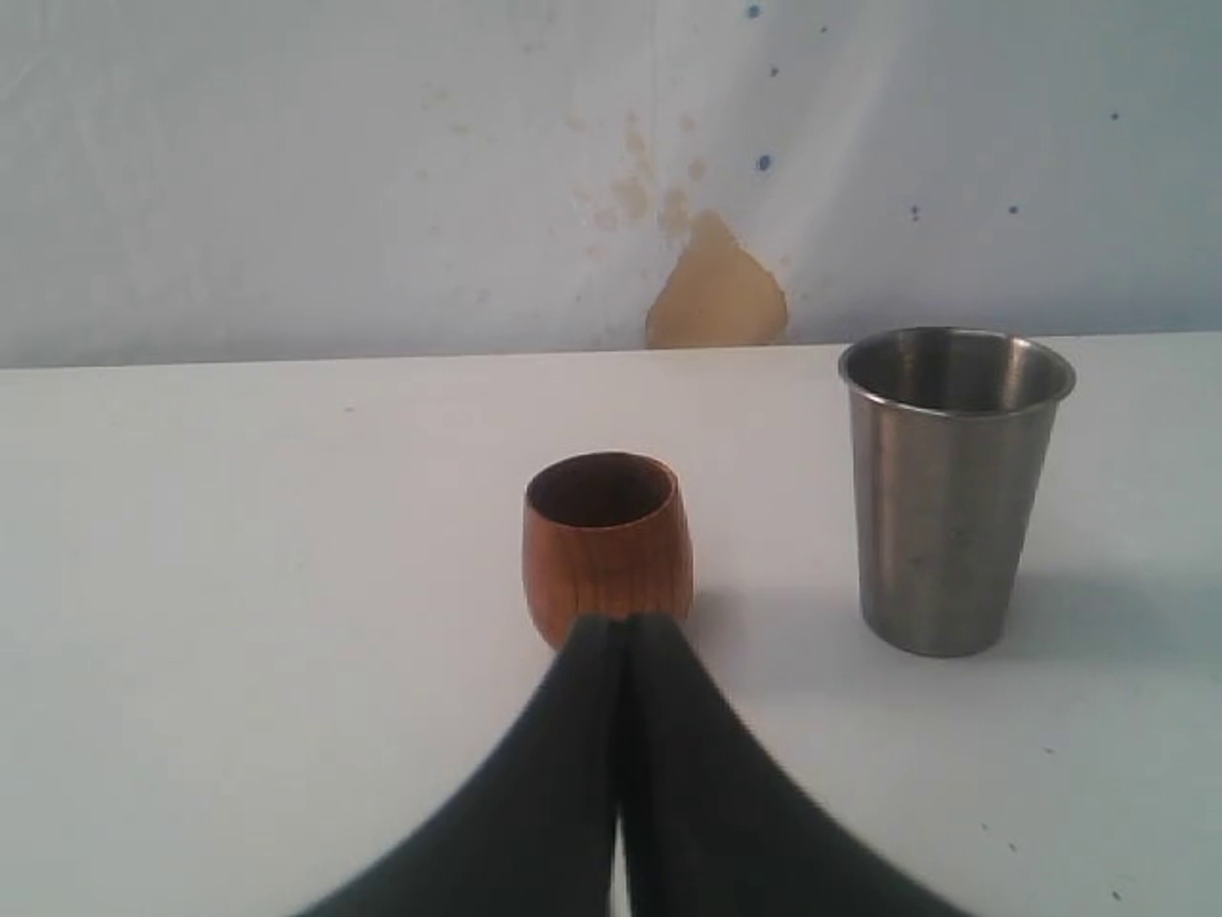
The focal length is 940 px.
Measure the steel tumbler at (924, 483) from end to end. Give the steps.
Actual span ≈ 14.2 cm
Edges: (880, 636), (969, 330)
Span in pixels = √((969 − 880)² + (636 − 330)²) = 319 px
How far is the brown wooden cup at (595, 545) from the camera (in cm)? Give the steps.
Actual span ≈ 7.4 cm
Edges: (522, 561), (689, 527)
Span in pixels = √((689 − 522)² + (561 − 527)²) = 170 px
Depth = focal length × actual span / span in pixels = 940 × 7.4 / 170 = 40.9 cm
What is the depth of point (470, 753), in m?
0.374
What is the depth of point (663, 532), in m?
0.395
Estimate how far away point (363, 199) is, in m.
0.760
